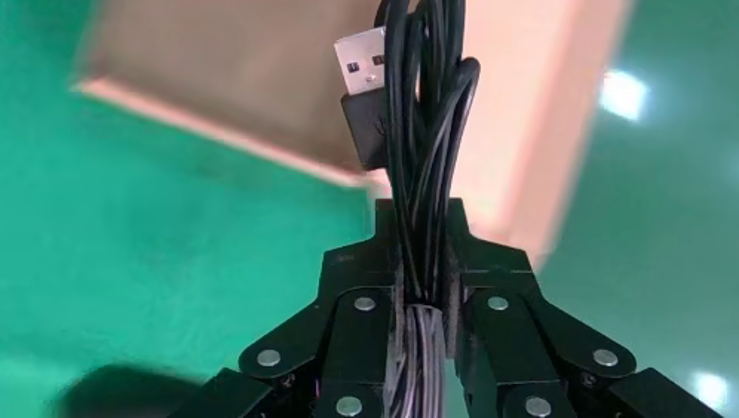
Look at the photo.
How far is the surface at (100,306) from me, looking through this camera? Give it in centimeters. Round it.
41 cm
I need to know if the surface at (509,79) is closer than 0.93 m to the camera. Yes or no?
yes
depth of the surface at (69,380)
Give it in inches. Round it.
16 in
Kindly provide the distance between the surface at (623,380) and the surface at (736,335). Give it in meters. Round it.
0.75 m
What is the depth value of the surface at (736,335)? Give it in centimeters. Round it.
73 cm
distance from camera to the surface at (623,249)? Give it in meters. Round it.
0.62 m
